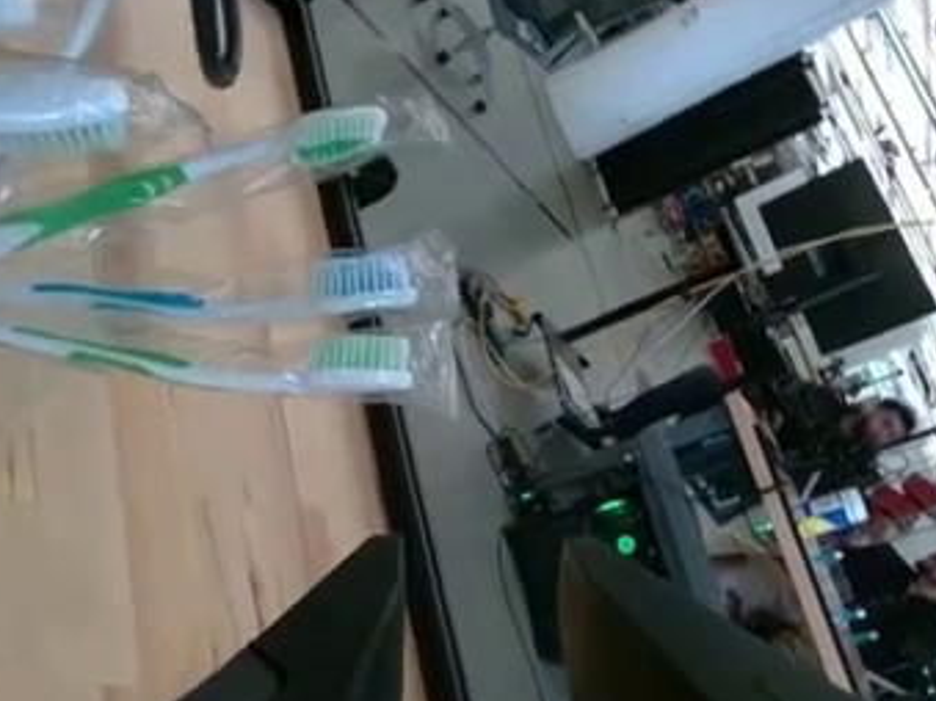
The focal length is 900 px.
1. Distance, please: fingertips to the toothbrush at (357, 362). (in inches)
That's about 5.7 in.
